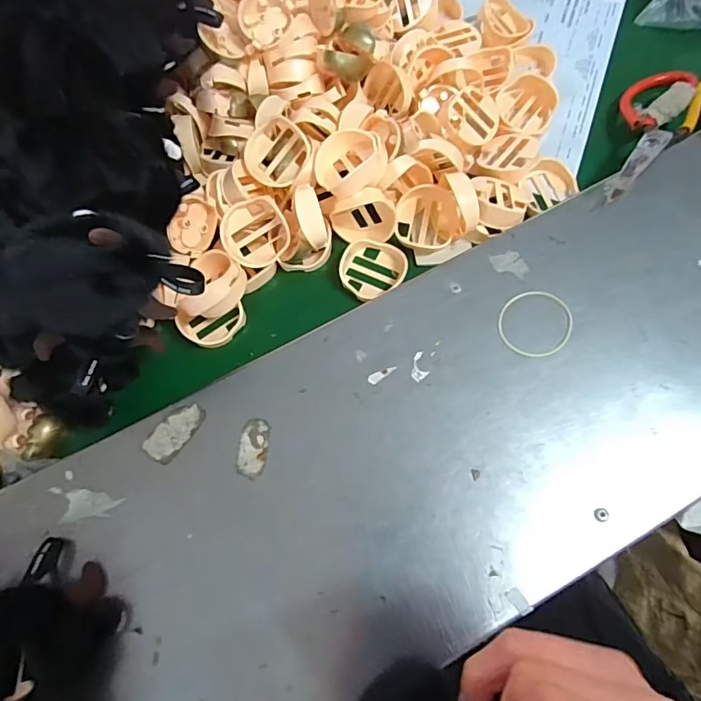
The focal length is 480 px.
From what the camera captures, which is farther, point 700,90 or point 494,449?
point 700,90

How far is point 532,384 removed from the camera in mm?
364

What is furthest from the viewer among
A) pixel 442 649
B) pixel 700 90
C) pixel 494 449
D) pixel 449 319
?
pixel 700 90

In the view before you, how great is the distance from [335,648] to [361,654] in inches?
0.66

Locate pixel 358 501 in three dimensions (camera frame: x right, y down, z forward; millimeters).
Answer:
(6, 106, 344)

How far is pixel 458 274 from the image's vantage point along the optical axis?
1.314 feet

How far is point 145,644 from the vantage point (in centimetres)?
31.5

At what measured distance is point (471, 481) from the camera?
0.34 meters

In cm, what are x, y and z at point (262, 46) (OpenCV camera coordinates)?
(-8.1, -27.9, 43.2)

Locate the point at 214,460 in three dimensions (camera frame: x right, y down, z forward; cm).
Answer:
(-9.9, 8.0, 35.3)

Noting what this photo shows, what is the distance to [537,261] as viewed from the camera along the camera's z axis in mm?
399

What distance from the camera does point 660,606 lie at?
60.7 cm

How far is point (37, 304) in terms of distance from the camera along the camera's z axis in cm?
29.2

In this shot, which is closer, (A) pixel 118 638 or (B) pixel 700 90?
(A) pixel 118 638

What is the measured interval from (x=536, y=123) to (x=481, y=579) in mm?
412

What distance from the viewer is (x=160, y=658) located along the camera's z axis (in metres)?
0.31

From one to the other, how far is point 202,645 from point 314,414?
0.539 feet

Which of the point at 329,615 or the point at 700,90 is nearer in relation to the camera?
the point at 329,615

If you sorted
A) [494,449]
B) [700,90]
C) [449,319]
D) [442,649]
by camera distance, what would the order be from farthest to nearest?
[700,90], [449,319], [494,449], [442,649]

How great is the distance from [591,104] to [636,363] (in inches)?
11.38

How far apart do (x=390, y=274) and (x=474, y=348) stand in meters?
0.10

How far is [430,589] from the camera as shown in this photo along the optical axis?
12.68 inches

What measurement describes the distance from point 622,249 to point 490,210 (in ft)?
0.36
